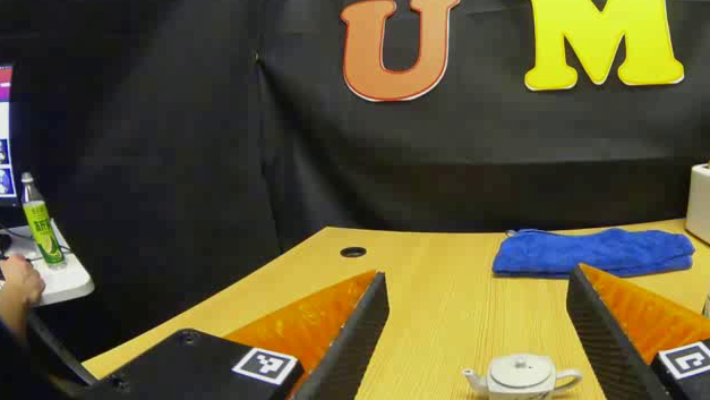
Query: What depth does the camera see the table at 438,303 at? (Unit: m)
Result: 0.508
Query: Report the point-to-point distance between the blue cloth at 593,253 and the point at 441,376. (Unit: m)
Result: 0.358
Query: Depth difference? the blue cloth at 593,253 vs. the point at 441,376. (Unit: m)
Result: 0.148
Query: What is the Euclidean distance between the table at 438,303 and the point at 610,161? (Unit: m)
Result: 0.461
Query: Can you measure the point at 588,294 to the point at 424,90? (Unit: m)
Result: 0.711
